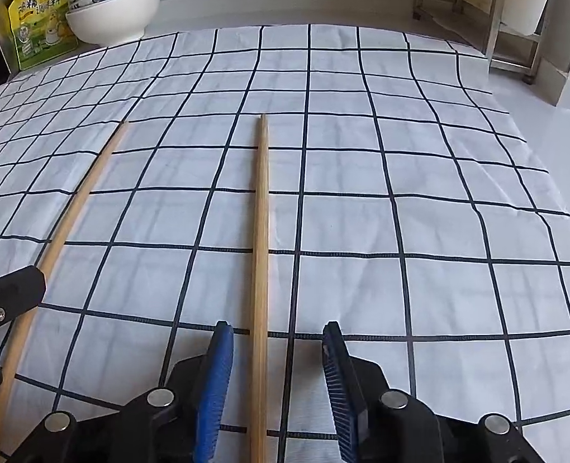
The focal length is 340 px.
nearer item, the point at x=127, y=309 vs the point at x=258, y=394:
point at x=258, y=394
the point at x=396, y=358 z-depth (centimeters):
11.8
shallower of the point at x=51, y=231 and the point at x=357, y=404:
point at x=357, y=404
